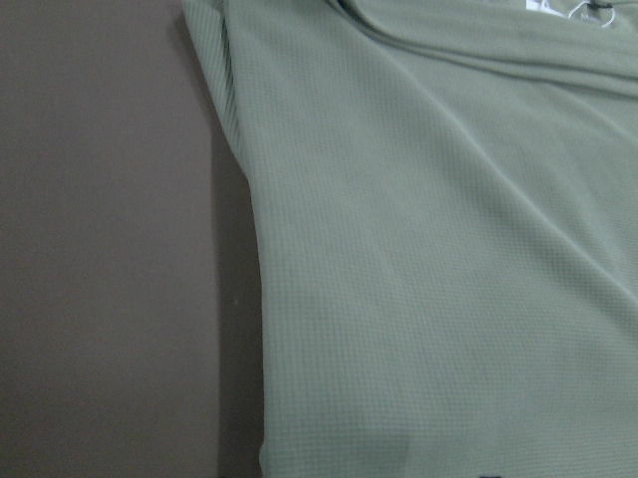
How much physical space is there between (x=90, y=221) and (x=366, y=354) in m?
0.115

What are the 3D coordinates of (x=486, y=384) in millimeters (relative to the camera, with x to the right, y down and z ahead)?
(73, 62, 201)

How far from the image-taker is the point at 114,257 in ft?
0.559

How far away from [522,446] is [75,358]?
0.603 feet

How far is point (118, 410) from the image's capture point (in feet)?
0.514

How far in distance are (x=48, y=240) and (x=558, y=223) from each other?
0.240 metres

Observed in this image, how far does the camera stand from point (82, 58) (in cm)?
18.8

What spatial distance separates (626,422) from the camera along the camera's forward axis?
225 millimetres

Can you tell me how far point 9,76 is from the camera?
0.176 m

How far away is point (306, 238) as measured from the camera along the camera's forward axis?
18.6cm

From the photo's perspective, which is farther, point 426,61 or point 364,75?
point 426,61

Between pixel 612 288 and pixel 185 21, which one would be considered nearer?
pixel 185 21

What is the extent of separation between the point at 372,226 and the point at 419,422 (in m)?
0.082

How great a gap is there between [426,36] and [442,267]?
13.1 centimetres

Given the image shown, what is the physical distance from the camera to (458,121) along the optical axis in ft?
0.803

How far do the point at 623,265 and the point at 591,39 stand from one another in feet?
0.497

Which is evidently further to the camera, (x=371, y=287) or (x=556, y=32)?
(x=556, y=32)

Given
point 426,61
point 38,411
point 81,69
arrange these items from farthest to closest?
1. point 426,61
2. point 81,69
3. point 38,411

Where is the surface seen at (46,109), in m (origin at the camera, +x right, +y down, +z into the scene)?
(-0.105, -0.051, 0.177)

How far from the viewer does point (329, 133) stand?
0.214 metres

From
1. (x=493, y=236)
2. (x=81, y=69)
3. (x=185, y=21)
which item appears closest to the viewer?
(x=81, y=69)

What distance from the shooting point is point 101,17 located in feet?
0.643

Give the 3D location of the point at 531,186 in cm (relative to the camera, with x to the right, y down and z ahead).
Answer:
(11.4, -3.0, 25.0)
